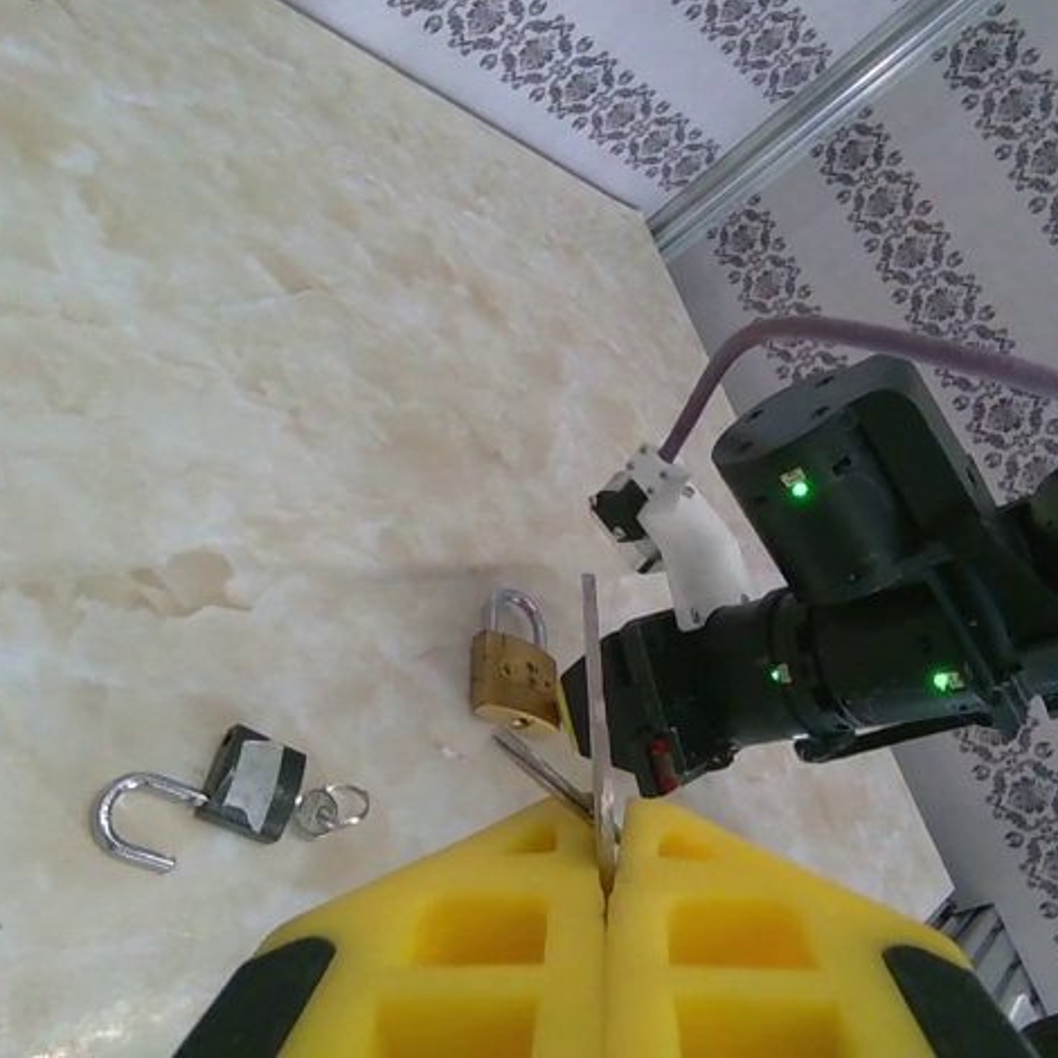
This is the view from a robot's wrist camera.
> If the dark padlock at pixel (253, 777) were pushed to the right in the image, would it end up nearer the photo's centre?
Yes.
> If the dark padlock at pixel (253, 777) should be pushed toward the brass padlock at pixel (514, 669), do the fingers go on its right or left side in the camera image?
Left.
